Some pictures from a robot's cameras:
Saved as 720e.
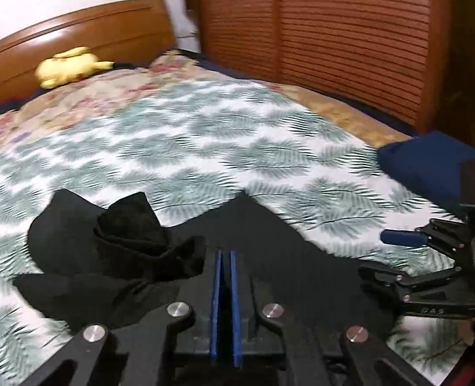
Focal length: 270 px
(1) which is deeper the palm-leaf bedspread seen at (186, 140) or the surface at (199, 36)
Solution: surface at (199, 36)
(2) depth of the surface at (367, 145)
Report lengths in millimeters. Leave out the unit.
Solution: 582
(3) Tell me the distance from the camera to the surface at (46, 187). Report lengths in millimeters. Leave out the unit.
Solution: 564
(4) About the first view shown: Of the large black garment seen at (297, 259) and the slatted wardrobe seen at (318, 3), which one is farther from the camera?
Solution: slatted wardrobe
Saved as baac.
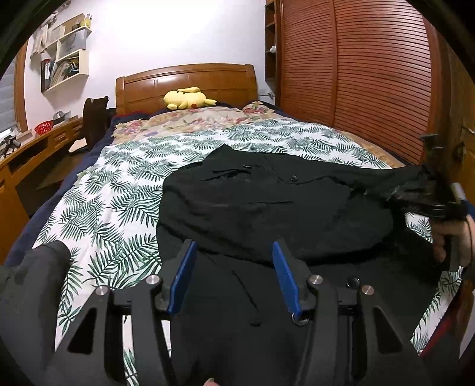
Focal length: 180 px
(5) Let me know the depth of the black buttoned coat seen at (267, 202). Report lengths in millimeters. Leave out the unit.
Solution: 381
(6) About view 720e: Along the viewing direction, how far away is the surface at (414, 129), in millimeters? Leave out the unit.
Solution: 622
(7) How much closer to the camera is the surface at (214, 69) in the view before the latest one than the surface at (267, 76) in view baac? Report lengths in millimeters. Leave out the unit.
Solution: 434
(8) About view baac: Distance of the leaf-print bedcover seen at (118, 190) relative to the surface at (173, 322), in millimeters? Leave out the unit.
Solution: 413
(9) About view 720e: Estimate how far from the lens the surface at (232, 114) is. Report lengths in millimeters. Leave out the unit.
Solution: 763
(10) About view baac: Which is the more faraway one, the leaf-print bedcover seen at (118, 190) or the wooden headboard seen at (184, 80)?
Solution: wooden headboard
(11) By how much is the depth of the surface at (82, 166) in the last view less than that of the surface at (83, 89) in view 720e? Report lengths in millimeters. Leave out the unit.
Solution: 584
